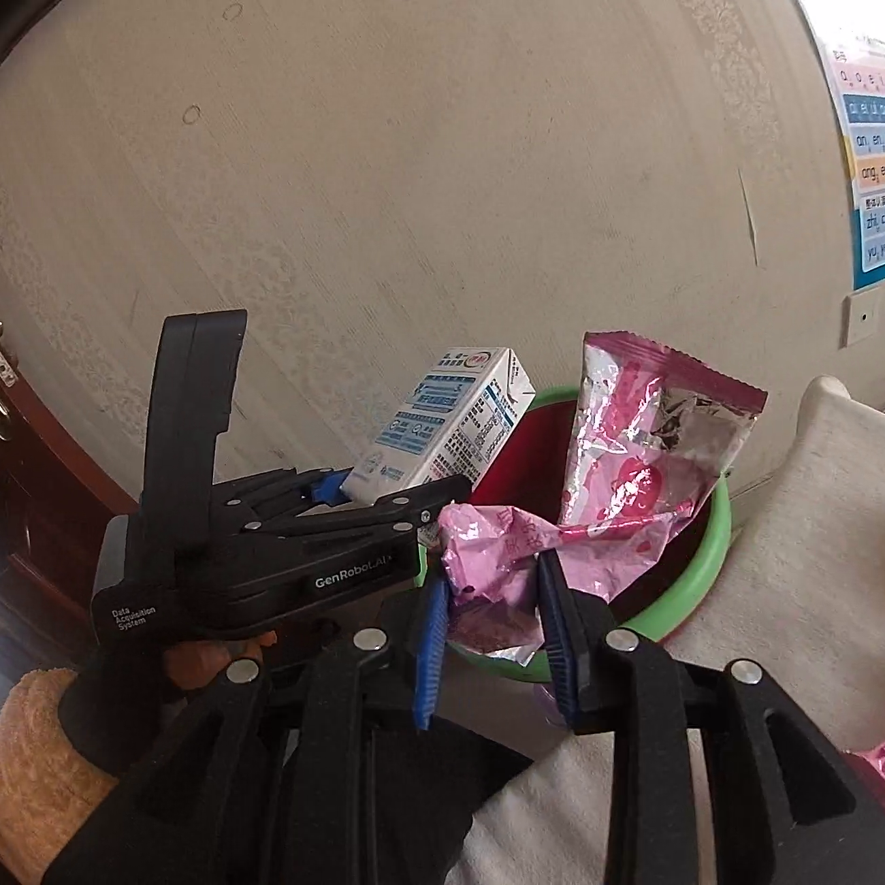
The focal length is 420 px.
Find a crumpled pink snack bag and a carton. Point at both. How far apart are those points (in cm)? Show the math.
Crumpled pink snack bag: pixel (632, 476), depth ~ 14.4 cm
Carton: pixel (448, 422), depth ~ 20.5 cm
Offset across the image ~ 7.5 cm
Depth offset = 20.5 - 14.4 = 6.1 cm
Distance = sqrt(offset across the image**2 + depth offset**2) = sqrt(7.5**2 + 6.1**2) = 9.7 cm
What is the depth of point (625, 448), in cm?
14.6
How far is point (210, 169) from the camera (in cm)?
23.9
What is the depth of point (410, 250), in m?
0.334
